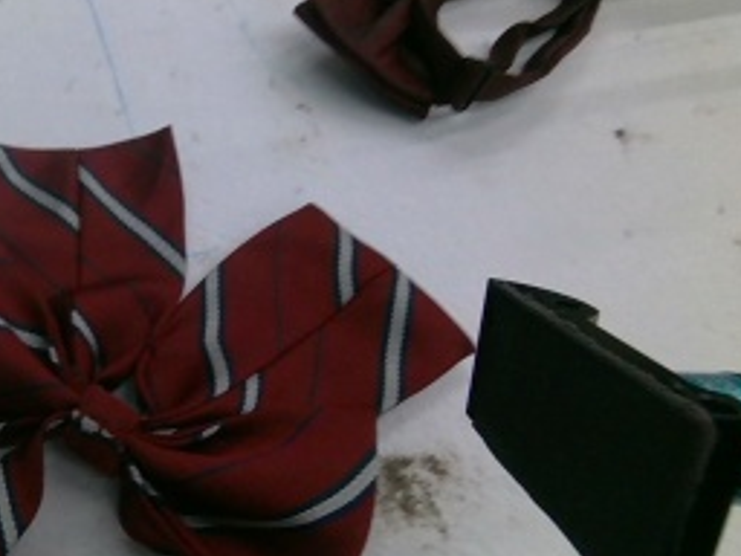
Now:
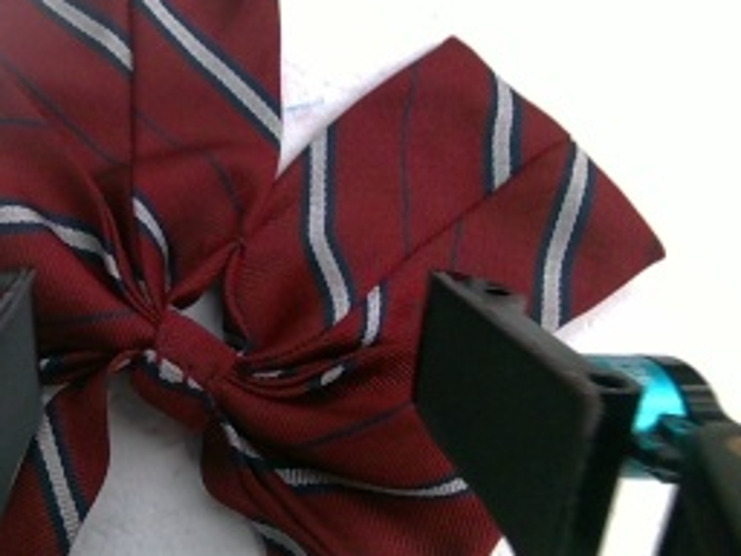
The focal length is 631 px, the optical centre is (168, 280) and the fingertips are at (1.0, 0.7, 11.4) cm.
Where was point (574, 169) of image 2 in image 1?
[398, 288]
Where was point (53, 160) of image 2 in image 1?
[17, 286]
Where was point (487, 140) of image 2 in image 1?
[335, 271]
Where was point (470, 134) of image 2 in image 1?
[323, 267]
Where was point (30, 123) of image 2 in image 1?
[4, 262]
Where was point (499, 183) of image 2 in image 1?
[345, 301]
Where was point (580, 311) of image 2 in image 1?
[414, 391]
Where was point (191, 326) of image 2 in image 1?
[107, 395]
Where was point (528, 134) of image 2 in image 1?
[363, 266]
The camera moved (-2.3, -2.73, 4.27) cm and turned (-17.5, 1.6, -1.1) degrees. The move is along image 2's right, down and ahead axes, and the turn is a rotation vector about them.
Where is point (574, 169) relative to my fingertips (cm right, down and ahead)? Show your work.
Same point in image 1: (398, 288)
Lens distortion: small
Corrected for the turn = (398, 288) rotated by (17.5, -1.6, 1.1) degrees = (389, 95)
Disparity in x = 389 - 574 = -185 px
Pixels from centre = 389 - 168 = 221 px
Depth = (focal length × move right - pixels from centre × move ahead) / disparity = (631 × (-2.3) - 221 × 4.27) / (-185) = (-1451.3 - 943.67) / (-185) = -2394.97 / (-185) = 12.9 cm
Right of the camera = (x - centre x) × depth / focal length = (574 - 168) × 12.9 / 631 = 8.3 cm
Down from the camera = (y - centre y) × depth / focal length = (169 - 280) × 12.9 / 631 = -2.3 cm
Offset = (right, down, depth) - fingertips = (8.3, -2.3, 12.9) - (1.0, 0.7, 11.4) = (7.3, -3.0, 1.5) cm
Between the fingers? no
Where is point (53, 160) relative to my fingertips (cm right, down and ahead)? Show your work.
Same point in image 1: (17, 286)
Lens distortion: small
Corrected for the turn = (17, 286) rotated by (17.5, -1.6, 1.1) degrees = (-8, 84)
Disparity in y = 84 - 160 = -76 px
Pixels from centre = 84 - 280 = -196 px
Depth = (focal length × move down - pixels from centre × move ahead) / disparity = (631 × (-2.73) - (-196) × 4.27) / (-76) = (-1722.63 - (-836.92)) / (-76) = -885.71 / (-76) = 11.7 cm
Right of the camera = (x - centre x) × depth / focal length = (53 - 168) × 11.7 / 631 = -2.1 cm
Down from the camera = (y - centre y) × depth / focal length = (160 - 280) × 11.7 / 631 = -2.2 cm
Offset = (right, down, depth) - fingertips = (-2.1, -2.2, 11.7) - (1.0, 0.7, 11.4) = (-3.1, -2.9, 0.3) cm
Between the fingers? no
